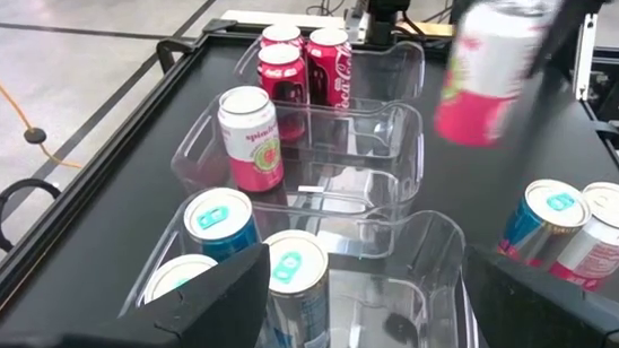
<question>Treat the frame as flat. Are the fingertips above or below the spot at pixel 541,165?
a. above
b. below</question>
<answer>b</answer>
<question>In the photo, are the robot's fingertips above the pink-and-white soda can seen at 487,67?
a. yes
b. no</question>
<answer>b</answer>
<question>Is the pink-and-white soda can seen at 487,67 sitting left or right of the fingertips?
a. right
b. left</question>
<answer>a</answer>
